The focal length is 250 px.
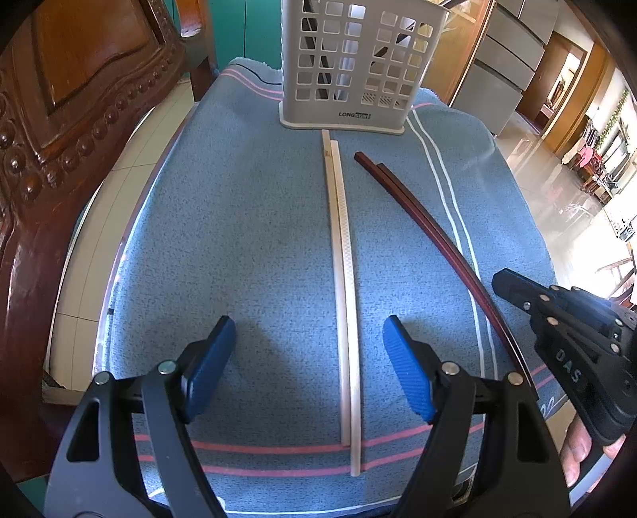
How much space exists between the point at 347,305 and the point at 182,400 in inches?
3.78

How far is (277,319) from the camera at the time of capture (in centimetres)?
12.4

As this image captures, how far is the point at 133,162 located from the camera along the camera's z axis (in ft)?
2.498

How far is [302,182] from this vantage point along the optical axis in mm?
172

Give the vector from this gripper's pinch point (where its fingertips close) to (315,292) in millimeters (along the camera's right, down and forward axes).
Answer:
(4, -16, 4)

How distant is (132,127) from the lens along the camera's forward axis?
0.337ft

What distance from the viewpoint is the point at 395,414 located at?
0.105 metres

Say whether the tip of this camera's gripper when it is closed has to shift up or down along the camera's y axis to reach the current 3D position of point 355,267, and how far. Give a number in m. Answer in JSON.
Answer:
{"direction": "up", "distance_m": 0.029}

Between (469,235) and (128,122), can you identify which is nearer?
(128,122)

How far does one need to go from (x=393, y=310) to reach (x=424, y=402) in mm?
72

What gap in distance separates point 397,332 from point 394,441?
0.064 metres

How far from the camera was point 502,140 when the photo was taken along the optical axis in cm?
139.6

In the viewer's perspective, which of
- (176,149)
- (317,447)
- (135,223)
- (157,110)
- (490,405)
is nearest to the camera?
(490,405)

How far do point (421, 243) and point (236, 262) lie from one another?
0.402ft

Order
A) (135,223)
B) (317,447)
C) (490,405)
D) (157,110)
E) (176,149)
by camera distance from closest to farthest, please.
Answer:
1. (490,405)
2. (317,447)
3. (135,223)
4. (176,149)
5. (157,110)

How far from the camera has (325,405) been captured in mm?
105

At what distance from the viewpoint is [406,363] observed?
0.280ft

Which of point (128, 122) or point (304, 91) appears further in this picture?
point (304, 91)

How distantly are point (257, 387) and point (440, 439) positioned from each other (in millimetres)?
88

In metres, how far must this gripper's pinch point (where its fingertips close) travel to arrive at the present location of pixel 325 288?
0.021

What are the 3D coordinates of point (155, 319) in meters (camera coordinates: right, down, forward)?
(-0.080, 0.032, 0.107)

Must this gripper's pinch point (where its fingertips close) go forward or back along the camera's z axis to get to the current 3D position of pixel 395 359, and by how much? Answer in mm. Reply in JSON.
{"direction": "back", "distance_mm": 31}

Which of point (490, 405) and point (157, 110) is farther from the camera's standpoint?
point (157, 110)

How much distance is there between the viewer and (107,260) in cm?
58.4

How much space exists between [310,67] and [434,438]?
21.8cm

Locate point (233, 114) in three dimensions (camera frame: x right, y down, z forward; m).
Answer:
(-0.066, -0.127, 0.185)

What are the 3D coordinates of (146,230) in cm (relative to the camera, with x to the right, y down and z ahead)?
(-9.5, -1.6, 12.1)
